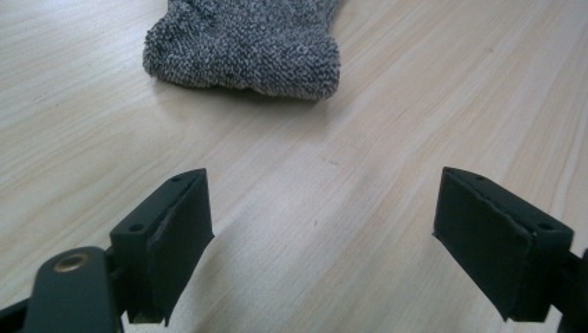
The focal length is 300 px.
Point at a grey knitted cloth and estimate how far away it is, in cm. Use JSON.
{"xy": [241, 45], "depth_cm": 13.0}
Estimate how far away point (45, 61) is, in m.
0.16
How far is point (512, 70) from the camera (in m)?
0.19
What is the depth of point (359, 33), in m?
0.20
